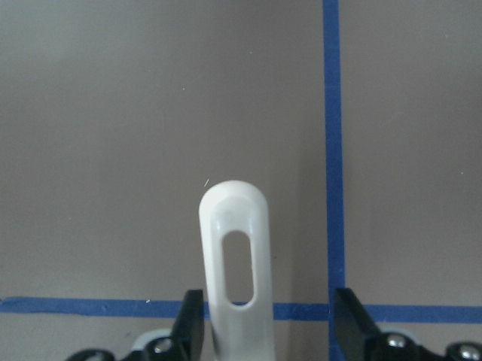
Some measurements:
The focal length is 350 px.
Along the tool's pointing axis, how far past the tip is the spot near (235, 264)? Tell me briefly.
Answer:
43 mm more.
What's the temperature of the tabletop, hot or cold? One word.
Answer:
Unknown
Is the spot near (235, 264) to your left, gripper-wise? (yes/no)
Answer:
Yes
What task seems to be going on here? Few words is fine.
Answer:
Picking up or placing a white slotted object
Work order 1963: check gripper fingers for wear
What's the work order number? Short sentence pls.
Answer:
The work order number is 1963.
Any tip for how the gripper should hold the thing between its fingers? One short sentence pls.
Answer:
Close the fingers on its two long sides and keep clear of the slot.
